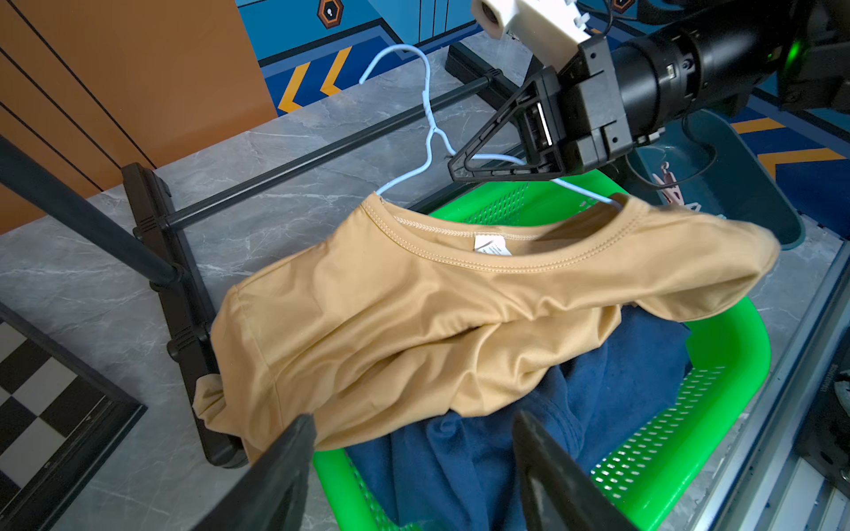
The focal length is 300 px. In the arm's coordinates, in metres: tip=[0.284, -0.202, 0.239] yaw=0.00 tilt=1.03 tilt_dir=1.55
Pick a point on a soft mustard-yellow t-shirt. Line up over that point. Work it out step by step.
Soft mustard-yellow t-shirt: at (391, 327)
Where the gripper would land: (409, 445)
Gap right in the picture: about -0.014 m
Gap up in the picture: about 0.067 m
Picture right, in the arm's axes = (cos(yaw), sin(yaw)) = (cos(0.00), sin(0.00)) = (1.000, 0.000)
Picture up, in the arm's axes = (-sin(yaw), cos(yaw)) = (0.000, 1.000)
Move = gap right * picture right + gap up * picture up = -0.014 * (1.000, 0.000) + 0.067 * (0.000, 1.000) = (-0.014, 0.067) m
Goal = tip + move = (0.284, -0.202) + (-0.014, 0.067) = (0.270, -0.135) m
Length of the move = sqrt((-0.014)^2 + 0.067^2) = 0.068 m
Lined up before the move (within 0.02 m)? 0.068 >= 0.02, so no
